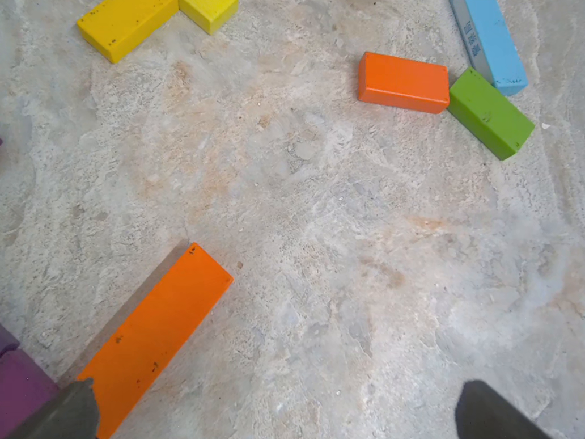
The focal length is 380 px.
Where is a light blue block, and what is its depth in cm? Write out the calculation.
Pixel: (482, 24)
Opposite edges: (466, 48), (508, 31)
Apparent size = sqrt((508 - 466)**2 + (48 - 31)**2) = 45 px
True size ~ 3.3 cm
Distance from the camera = focal length * true size / apparent size = 380 * 3.3 / 45 = 27.9 cm
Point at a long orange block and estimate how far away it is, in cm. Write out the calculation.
Pixel: (164, 320)
Opposite edges: (123, 322), (171, 360)
Apparent size = sqrt((171 - 123)**2 + (360 - 322)**2) = 61 px
True size ~ 2.8 cm
Distance from the camera = focal length * true size / apparent size = 380 * 2.8 / 61 = 17.4 cm
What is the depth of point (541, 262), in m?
0.244
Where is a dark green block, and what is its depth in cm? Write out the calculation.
Pixel: (485, 112)
Opposite edges: (454, 83), (521, 145)
Apparent size = sqrt((521 - 454)**2 + (145 - 83)**2) = 91 px
True size ~ 5.8 cm
Distance from the camera = focal length * true size / apparent size = 380 * 5.8 / 91 = 24.2 cm
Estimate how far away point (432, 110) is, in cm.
26.1
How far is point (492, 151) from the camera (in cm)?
26.3
